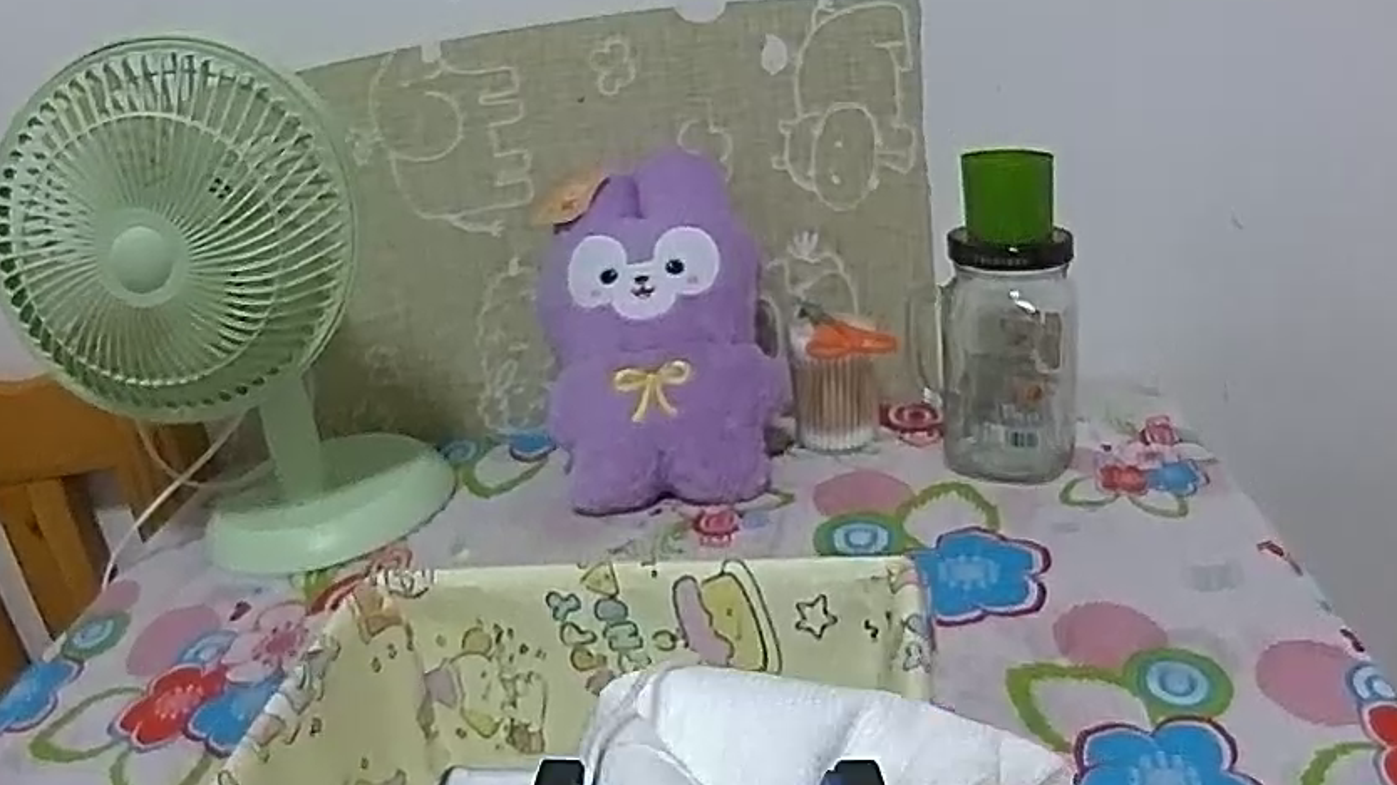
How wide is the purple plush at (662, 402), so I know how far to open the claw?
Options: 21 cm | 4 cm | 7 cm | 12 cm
12 cm
